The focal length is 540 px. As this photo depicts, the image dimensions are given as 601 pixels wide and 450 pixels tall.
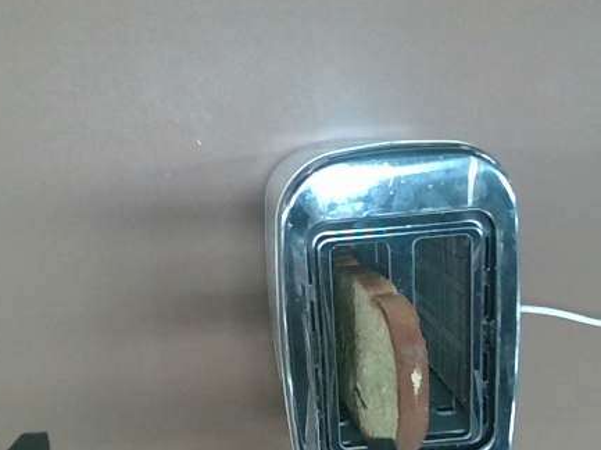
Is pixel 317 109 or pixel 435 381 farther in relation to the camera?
pixel 317 109

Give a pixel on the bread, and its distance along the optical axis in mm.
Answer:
[378,354], 321 mm

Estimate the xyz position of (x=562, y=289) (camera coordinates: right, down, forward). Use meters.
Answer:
(0.260, 0.065, 0.556)

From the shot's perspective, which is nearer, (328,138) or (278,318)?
(278,318)

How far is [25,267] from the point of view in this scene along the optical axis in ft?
1.611

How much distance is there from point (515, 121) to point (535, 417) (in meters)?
0.305

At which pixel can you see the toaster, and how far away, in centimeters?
(383, 175), 33.0 centimeters

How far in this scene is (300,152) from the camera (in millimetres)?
503

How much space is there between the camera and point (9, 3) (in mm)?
458

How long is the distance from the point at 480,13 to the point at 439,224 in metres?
0.266

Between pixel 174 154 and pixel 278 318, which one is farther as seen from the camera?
pixel 174 154

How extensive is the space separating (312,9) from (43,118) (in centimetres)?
26.2

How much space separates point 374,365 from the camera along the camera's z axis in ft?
1.075

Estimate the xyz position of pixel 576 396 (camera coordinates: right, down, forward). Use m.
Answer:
(0.286, 0.179, 0.576)

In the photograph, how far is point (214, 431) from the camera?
1.761ft

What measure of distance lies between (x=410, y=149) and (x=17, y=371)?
432 mm

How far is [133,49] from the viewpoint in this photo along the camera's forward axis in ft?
1.561

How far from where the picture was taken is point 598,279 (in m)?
0.559

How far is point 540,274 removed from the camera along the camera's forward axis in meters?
0.551
